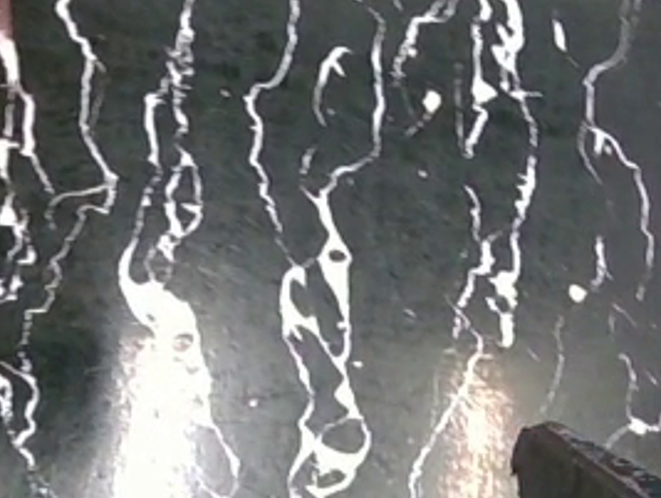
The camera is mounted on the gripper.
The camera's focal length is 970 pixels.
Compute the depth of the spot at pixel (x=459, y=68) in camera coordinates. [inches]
Approximately 13.9 in.

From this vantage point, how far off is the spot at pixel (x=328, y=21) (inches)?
Approximately 13.2 in.

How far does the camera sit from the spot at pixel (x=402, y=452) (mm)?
Approximately 337 mm.

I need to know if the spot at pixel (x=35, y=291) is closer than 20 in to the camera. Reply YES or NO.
YES.

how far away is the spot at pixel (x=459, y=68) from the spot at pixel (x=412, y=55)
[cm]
Approximately 1.9 cm.

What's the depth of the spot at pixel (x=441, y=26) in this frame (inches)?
Approximately 13.8 in.

